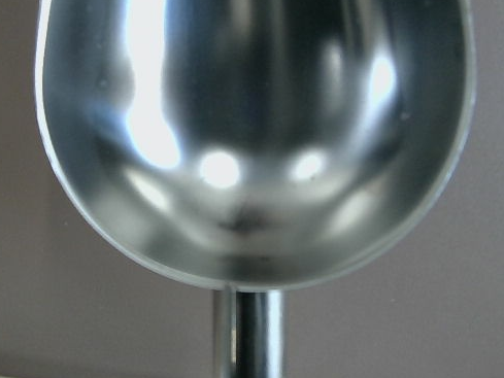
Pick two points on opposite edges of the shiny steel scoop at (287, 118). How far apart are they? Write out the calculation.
Actual size ≈ 12.3 cm
Edges: (38, 118), (469, 118)
Size in the image = 469 - 38 = 431 px
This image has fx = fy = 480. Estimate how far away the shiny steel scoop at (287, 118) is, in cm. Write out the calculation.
Distance from the camera = focal length × actual size / size in the image = 480 × 12.3 / 431 = 13.7 cm
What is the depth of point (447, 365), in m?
0.219
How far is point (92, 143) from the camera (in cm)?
12.4
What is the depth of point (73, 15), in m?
0.125
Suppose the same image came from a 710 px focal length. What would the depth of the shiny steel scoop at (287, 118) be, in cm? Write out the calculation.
Distance from the camera = focal length × actual size / size in the image = 710 × 12.3 / 431 = 20.3 cm
